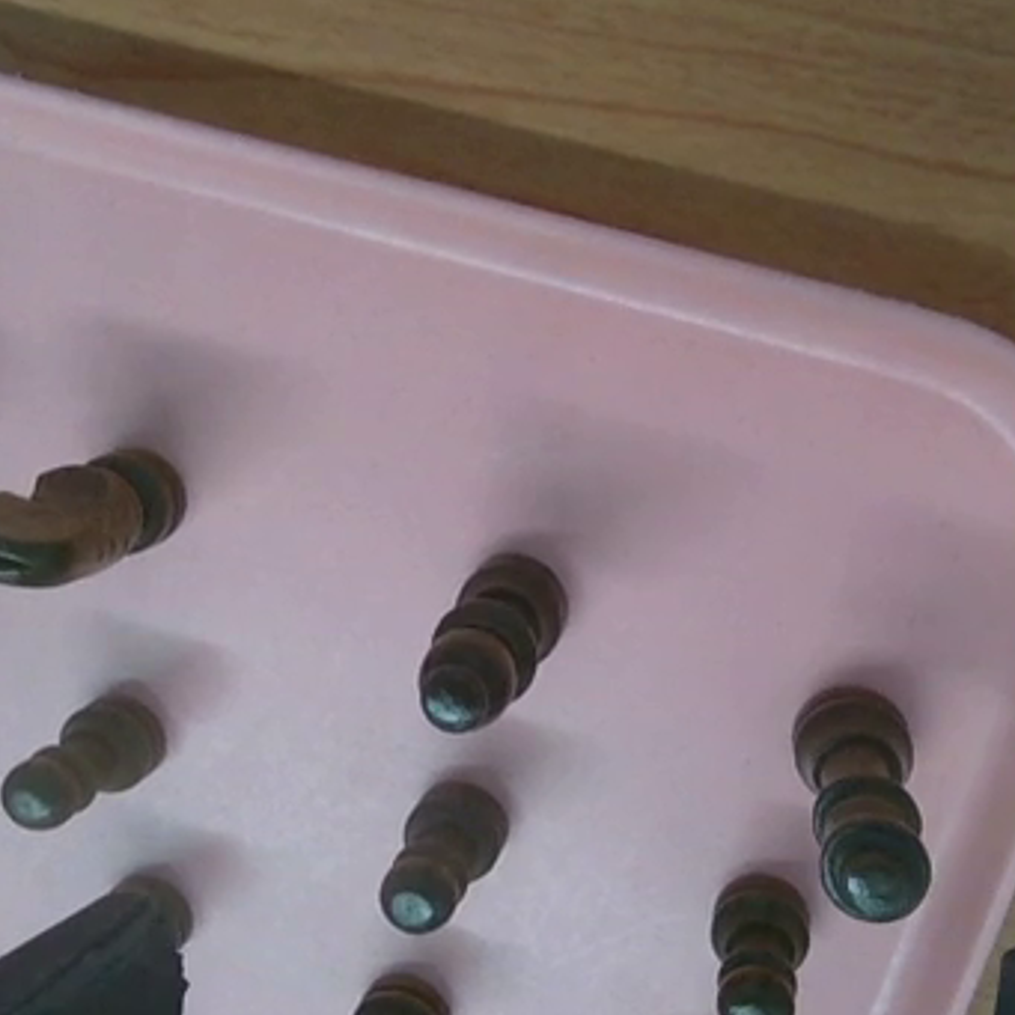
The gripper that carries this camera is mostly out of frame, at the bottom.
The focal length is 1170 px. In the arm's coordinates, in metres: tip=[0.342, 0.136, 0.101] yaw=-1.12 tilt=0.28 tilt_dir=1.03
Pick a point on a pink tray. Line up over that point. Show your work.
Pink tray: at (793, 486)
Going straight down, the gripper lands at: (690, 661)
Offset right in the picture ≈ 0.014 m
Offset up in the picture ≈ 0.027 m
Picture right, in the arm's axes = (cos(yaw), sin(yaw)) = (cos(-1.12), sin(-1.12)) = (0.436, -0.900)
Picture up, in the arm's axes = (-sin(yaw), cos(yaw)) = (0.900, 0.436)
Move = offset right × picture right + offset up × picture up = 0.014 × (0.436, -0.900) + 0.027 × (0.900, 0.436) = (0.030, -0.001) m
Goal = tip + move = (0.342, 0.136) + (0.030, -0.001) = (0.372, 0.135) m
Length of the move = √(0.030² + (-0.001)²) = 0.030 m
Lined up before moving (within 0.02 m)? 0.030 ≥ 0.02, so no
